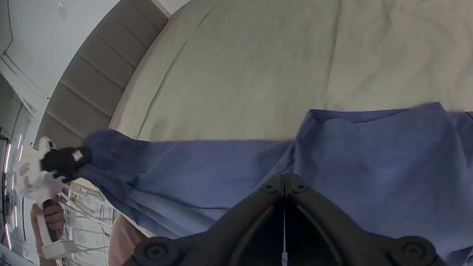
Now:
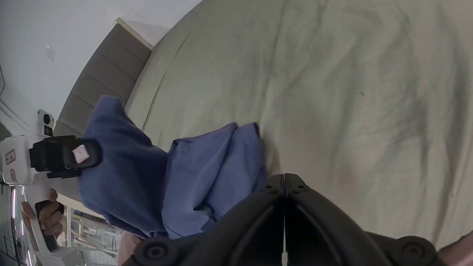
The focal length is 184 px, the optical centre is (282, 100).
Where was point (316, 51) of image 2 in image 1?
[387, 54]
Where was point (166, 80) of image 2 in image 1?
[185, 52]
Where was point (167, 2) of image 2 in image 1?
out of view
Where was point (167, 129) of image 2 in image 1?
[182, 111]
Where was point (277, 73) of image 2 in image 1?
[339, 70]
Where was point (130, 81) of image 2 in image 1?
[142, 48]
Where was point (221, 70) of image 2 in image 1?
[259, 53]
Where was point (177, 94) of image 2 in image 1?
[198, 70]
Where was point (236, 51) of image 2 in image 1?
[280, 33]
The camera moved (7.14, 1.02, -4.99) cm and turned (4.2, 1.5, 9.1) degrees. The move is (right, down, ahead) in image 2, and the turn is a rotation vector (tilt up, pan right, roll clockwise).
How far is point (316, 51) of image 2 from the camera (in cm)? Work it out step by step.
Match in image 1: (387, 54)
Lens distortion: too large to triangulate
Depth by eye ≈ 27.3 cm
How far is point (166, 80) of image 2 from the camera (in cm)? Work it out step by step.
Match in image 1: (185, 52)
Lens distortion: too large to triangulate
Depth by eye ≈ 54.8 cm
